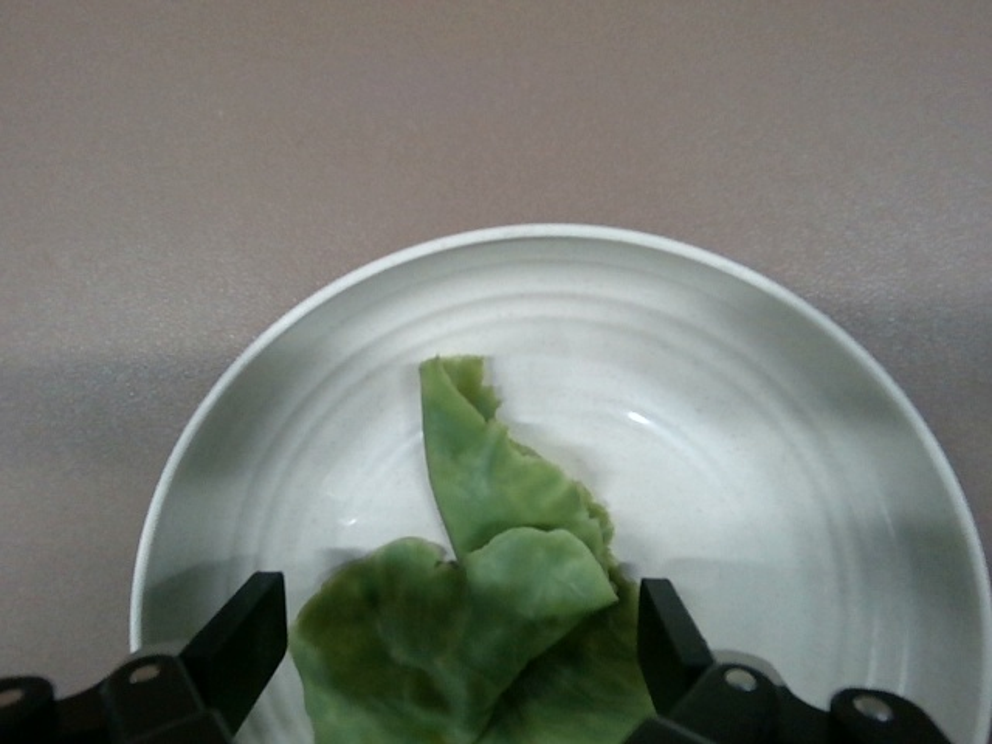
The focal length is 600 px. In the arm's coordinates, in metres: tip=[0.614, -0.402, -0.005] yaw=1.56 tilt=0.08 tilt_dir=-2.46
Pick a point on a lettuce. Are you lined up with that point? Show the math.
Lettuce: pixel (482, 622)
Spot straight below the gripper: (463, 605)
Gap right in the picture ≈ 0.008 m
Gap up in the picture ≈ 0.004 m
Picture right, in the arm's axes = (cos(yaw), sin(yaw)) = (cos(1.56), sin(1.56)) = (0.011, 1.000)
Picture up, in the arm's axes = (-sin(yaw), cos(yaw)) = (-1.000, 0.011)
Move = gap right × picture right + gap up × picture up = 0.008 × (0.011, 1.000) + 0.004 × (-1.000, 0.011) = (-0.004, 0.008) m
New position = tip + move = (0.614, -0.402) + (-0.004, 0.008) = (0.610, -0.394) m
Distance to move = √((-0.004)² + 0.008²) = 0.009 m
Lined up (within 0.02 m)? 0.009 < 0.02, so yes
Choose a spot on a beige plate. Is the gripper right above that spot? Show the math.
Beige plate: pixel (744, 357)
Spot straight below the gripper: (463, 605)
Gap right in the picture ≈ 0.070 m
Gap up in the picture ≈ 0.067 m
Picture right, in the arm's axes = (cos(yaw), sin(yaw)) = (cos(1.56), sin(1.56)) = (0.011, 1.000)
Picture up, in the arm's axes = (-sin(yaw), cos(yaw)) = (-1.000, 0.011)
Move = gap right × picture right + gap up × picture up = 0.070 × (0.011, 1.000) + 0.067 × (-1.000, 0.011) = (-0.066, 0.071) m
New position = tip + move = (0.614, -0.402) + (-0.066, 0.071) = (0.548, -0.331) m
Distance to move = √((-0.066)² + 0.071²) = 0.097 m
Lined up (within 0.02 m)? 0.097 ≥ 0.02, so no
